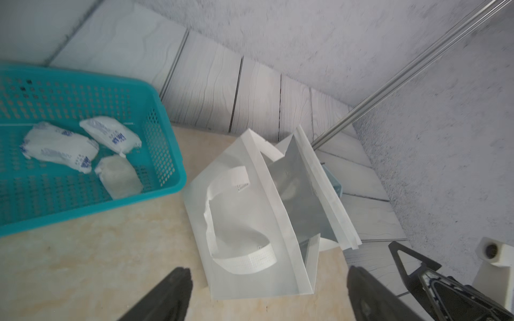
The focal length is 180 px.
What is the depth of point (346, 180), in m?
0.76
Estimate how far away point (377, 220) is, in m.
0.69
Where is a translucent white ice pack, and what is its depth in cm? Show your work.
Location: (50, 144)
Edge pixels: (54, 162), (66, 130)
Apparent span = sqrt((66 - 54)^2 + (162 - 130)^2) = 34 px
Physical span: about 6.2 cm
Depth = focal length * physical span / apparent span = 180 * 6.2 / 34 = 32.8 cm
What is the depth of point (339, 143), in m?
0.79
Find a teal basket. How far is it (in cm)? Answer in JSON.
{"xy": [67, 197], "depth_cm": 33.6}
